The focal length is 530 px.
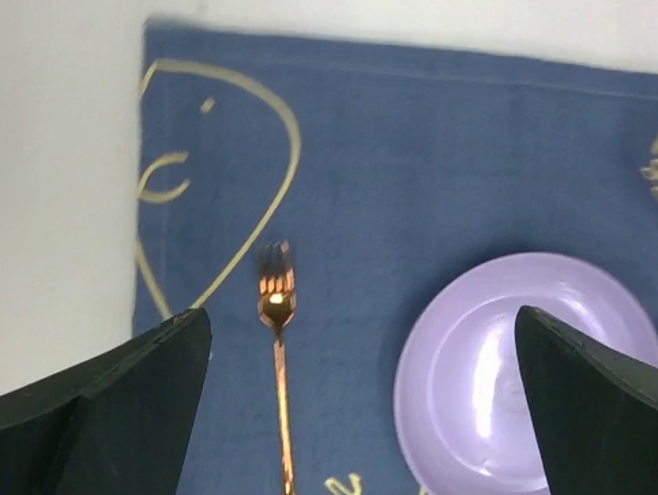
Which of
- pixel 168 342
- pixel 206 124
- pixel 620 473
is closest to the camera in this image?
pixel 620 473

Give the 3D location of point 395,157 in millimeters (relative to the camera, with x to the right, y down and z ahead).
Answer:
(48, -64, 378)

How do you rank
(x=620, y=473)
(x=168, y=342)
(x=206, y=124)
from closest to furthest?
(x=620, y=473)
(x=168, y=342)
(x=206, y=124)

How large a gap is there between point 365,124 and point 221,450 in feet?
0.813

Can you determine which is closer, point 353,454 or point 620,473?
point 620,473

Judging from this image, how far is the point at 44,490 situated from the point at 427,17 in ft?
1.259

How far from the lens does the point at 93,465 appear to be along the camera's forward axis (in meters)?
0.089

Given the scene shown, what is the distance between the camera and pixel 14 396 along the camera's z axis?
9.0cm

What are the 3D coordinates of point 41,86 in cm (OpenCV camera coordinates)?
(-19.3, -10.8, 36.6)

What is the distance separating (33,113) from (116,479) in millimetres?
339

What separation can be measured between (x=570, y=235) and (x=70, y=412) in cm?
37.6

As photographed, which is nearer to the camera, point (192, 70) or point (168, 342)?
point (168, 342)

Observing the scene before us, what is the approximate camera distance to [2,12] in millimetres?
365

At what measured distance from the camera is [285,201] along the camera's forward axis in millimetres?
372

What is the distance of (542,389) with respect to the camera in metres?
0.125

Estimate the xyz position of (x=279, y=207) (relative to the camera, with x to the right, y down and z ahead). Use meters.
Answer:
(-0.034, -0.027, 0.372)

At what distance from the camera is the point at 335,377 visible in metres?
0.373

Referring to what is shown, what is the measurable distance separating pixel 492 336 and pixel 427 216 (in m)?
0.099

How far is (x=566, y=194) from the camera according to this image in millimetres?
386

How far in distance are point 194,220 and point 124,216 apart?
0.153 ft

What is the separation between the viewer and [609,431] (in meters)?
0.090

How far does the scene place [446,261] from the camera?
37.9 centimetres
